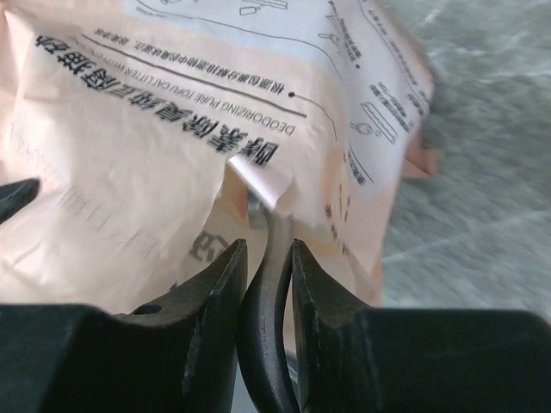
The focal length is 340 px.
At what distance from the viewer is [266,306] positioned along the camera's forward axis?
0.111 m

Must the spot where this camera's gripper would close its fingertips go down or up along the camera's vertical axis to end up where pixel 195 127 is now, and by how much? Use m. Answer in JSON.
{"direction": "up", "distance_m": 0.048}

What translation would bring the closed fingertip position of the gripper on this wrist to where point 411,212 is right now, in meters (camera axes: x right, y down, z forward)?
(0.119, -0.011, 0.146)

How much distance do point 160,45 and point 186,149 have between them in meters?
0.065

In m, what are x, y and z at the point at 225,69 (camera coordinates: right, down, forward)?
(-0.024, -0.058, 0.144)

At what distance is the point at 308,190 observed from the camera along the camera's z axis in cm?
11.6

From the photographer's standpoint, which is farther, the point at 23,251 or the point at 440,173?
the point at 440,173

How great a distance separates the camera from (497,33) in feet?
0.740

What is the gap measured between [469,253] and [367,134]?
0.625 ft

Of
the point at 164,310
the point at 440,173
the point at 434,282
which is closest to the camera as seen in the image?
the point at 164,310

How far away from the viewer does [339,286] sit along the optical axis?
0.304ft

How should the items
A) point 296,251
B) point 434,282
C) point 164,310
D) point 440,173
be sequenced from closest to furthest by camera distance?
point 164,310 < point 296,251 < point 440,173 < point 434,282

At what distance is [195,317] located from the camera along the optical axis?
0.067 metres

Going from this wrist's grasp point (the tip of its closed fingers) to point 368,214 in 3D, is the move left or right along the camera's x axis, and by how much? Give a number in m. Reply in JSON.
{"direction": "right", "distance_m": 0.046}

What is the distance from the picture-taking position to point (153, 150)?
119 millimetres

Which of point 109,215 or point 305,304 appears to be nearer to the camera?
point 305,304

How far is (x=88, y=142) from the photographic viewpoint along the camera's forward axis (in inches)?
4.68

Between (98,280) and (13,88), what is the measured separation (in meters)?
0.103

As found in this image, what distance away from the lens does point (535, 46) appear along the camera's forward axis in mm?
220

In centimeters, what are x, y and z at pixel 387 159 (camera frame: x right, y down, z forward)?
(5.3, -2.3, 16.9)

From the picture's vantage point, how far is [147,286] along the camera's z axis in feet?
0.344

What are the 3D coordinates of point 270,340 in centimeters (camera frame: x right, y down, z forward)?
(-0.3, 4.2, 10.5)

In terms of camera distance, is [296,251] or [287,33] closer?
[296,251]

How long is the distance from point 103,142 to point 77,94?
0.091ft

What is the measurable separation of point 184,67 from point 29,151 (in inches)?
2.67

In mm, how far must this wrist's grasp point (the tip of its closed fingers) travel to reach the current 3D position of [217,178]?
46
